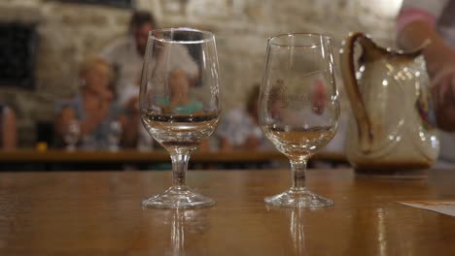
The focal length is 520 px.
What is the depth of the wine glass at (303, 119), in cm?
52.7
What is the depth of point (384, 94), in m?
0.77
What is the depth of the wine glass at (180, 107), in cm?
50.1
